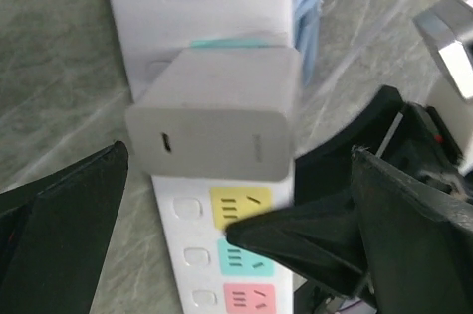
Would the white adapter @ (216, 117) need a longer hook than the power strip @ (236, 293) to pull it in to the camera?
no
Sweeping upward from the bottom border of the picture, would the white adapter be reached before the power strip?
no
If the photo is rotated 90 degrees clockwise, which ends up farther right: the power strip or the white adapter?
the white adapter
